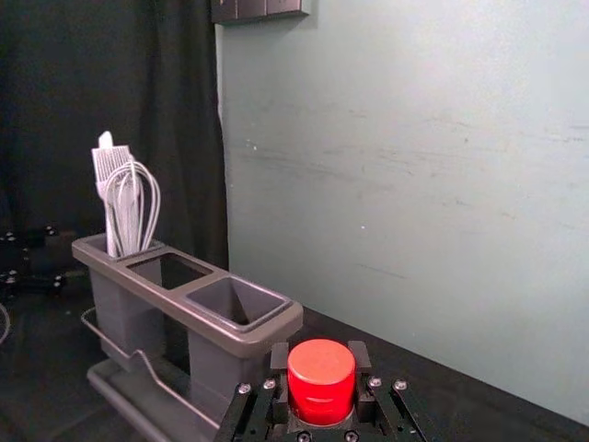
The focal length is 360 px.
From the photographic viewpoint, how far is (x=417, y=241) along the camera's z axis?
728 mm

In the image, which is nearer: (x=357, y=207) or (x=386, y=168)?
(x=386, y=168)

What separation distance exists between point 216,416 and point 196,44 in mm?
851

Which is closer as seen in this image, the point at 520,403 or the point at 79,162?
the point at 520,403

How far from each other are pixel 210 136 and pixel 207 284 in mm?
739

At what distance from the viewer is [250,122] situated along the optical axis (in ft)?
3.005

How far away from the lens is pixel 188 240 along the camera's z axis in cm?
102.7

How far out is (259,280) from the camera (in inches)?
40.48

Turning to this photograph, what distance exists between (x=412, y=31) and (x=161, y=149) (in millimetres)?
632

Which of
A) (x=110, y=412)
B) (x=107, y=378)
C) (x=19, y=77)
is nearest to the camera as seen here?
(x=110, y=412)

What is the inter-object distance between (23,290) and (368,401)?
1.345ft

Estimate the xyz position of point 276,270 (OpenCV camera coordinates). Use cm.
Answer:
(-4.7, 13.0, 98.2)

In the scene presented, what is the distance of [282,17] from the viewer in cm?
77.5

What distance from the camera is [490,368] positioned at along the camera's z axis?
69.9 centimetres

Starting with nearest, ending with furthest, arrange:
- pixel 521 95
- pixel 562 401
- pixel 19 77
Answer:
pixel 521 95
pixel 562 401
pixel 19 77

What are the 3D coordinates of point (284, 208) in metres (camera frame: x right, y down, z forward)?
(-0.023, -0.034, 0.913)

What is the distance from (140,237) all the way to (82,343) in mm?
207

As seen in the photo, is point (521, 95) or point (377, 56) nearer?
point (521, 95)

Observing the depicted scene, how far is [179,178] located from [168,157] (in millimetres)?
62

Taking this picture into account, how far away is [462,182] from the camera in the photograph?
2.136 ft

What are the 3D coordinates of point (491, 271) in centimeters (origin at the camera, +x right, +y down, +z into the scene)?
(36.1, 9.0, 65.6)

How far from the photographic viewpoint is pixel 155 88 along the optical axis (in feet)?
2.837

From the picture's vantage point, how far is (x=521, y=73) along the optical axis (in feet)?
1.838
